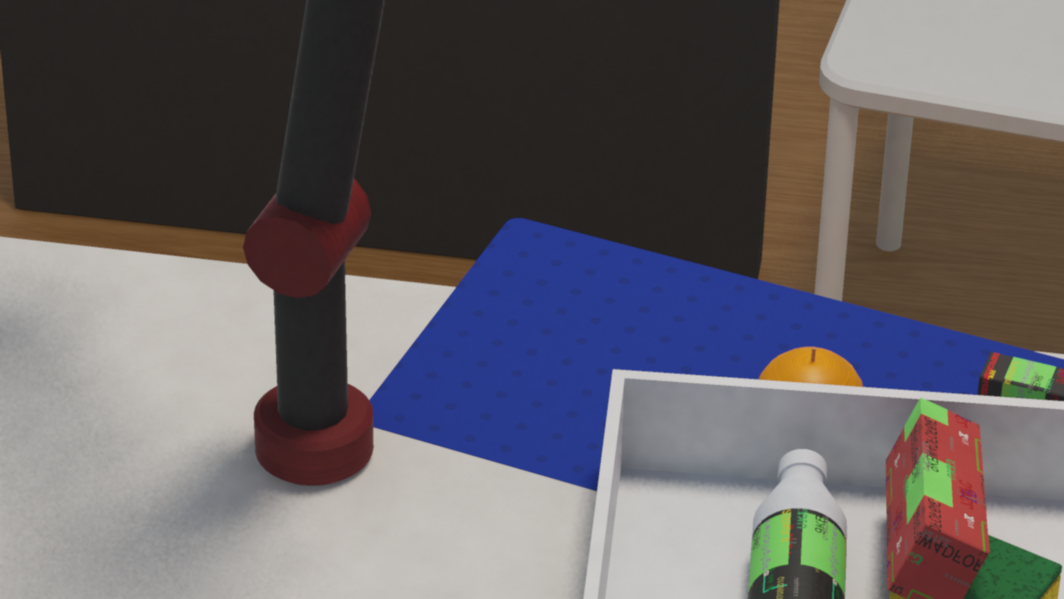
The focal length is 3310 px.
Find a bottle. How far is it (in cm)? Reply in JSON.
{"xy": [799, 535], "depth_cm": 195.0}
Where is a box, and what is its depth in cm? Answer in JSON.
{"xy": [935, 505], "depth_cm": 188.1}
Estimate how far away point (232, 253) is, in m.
3.71
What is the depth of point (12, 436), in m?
2.11
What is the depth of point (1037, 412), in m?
2.03
